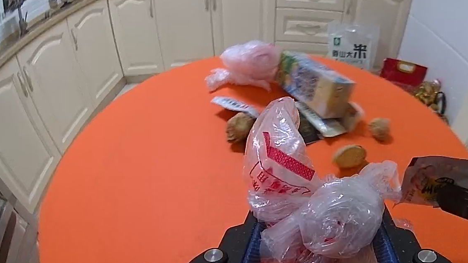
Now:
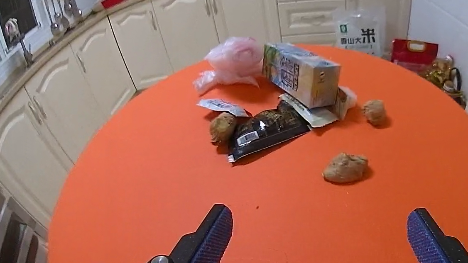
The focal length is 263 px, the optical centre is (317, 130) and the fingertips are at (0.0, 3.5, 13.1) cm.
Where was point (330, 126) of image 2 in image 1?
[339, 137]
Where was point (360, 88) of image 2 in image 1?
[366, 105]
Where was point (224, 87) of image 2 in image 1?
[235, 87]
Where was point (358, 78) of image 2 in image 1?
[364, 95]
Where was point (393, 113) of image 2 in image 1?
[394, 131]
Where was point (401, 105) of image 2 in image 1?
[402, 125]
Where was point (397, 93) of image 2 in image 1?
[398, 113]
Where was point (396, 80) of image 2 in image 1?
[398, 101]
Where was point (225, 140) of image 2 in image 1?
[241, 139]
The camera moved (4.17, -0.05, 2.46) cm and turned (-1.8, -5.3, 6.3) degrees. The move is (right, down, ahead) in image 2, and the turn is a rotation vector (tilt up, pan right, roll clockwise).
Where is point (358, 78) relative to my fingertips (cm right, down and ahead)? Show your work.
Match in image 1: (364, 95)
Lens distortion: small
With the camera's turn undone = (364, 95) rotated by (1.8, 5.3, -6.3) degrees = (385, 79)
Parallax in x = 385 − 358 = 27 px
Pixels from centre = 385 − 317 = 68 px
Depth = (focal length × move right − pixels from centre × move ahead) ÷ parallax = (263 × 4.17 − 68 × 2.46) ÷ 27 = (1096.71 − 167.28) ÷ 27 = 929.43 ÷ 27 = 34.4 cm
Right of the camera ≈ 5.5 cm
Down from the camera ≈ -7.0 cm
Offset = (right, down, depth) − fingertips = (5.5, -7.0, 34.4) − (0.0, 3.5, 13.1) = (5.5, -10.5, 21.3) cm
Would closing now pinch that exact spot? no
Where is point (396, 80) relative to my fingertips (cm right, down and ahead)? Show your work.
Match in image 1: (398, 101)
Lens distortion: small
With the camera's turn undone = (398, 101) rotated by (1.8, 5.3, -6.3) degrees = (422, 81)
Parallax in x = 422 − 396 = 26 px
Pixels from centre = 422 − 317 = 105 px
Depth = (focal length × move right − pixels from centre × move ahead) ÷ parallax = (263 × 4.17 − 105 × 2.46) ÷ 26 = (1096.71 − 258.3) ÷ 26 = 838.41 ÷ 26 = 32.2 cm
Right of the camera ≈ 10.1 cm
Down from the camera ≈ -6.4 cm
Offset = (right, down, depth) − fingertips = (10.1, -6.4, 32.2) − (0.0, 3.5, 13.1) = (10.1, -9.9, 19.1) cm
Would closing now pinch that exact spot? no
